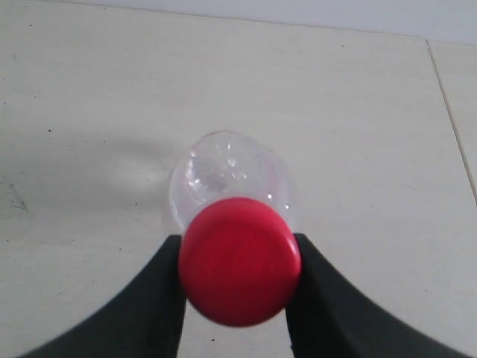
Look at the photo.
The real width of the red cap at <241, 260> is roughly 30mm.
